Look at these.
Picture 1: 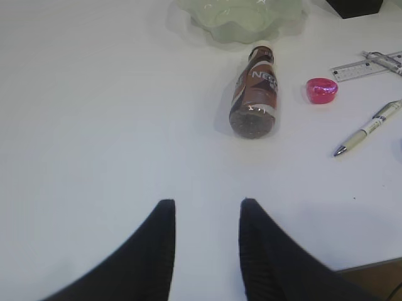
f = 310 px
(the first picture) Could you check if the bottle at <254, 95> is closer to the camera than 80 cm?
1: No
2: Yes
2
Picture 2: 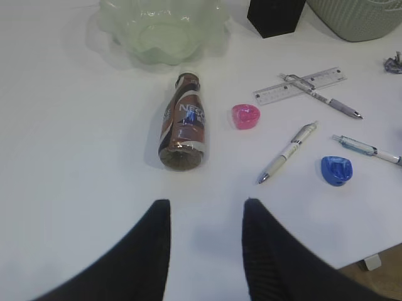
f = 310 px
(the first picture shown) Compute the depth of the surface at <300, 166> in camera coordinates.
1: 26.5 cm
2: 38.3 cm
2
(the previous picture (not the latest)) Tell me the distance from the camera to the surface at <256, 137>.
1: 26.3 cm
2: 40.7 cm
2
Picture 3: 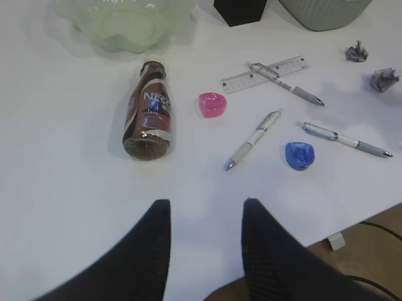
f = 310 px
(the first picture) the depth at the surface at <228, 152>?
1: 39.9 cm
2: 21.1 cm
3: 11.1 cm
1
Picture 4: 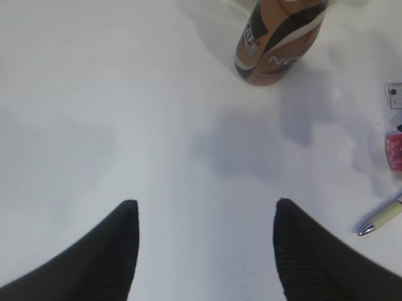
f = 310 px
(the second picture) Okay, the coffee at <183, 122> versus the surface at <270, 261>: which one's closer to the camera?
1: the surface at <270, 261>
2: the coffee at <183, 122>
1
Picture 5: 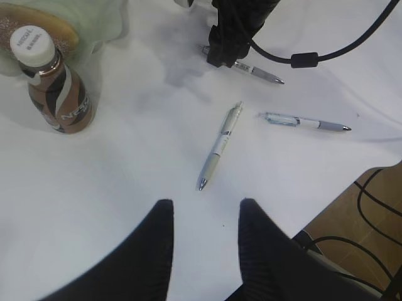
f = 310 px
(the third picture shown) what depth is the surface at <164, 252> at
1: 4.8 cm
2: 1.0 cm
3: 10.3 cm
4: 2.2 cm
3
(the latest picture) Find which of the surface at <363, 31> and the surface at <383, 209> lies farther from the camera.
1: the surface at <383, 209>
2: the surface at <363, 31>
1
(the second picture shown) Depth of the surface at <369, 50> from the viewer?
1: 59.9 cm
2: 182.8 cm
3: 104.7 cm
1
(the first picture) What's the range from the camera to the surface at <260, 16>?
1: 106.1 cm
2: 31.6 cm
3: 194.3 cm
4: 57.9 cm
4
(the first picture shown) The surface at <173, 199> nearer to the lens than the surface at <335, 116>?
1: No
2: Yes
2
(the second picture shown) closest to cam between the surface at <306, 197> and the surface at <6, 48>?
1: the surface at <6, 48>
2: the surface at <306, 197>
2
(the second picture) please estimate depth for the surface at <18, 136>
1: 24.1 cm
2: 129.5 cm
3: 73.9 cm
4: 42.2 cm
4
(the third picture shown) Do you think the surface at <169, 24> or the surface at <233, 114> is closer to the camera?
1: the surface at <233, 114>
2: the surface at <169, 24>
1
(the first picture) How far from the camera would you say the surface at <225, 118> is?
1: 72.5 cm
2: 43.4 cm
2
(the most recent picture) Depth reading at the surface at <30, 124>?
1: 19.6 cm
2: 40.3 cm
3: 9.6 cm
2
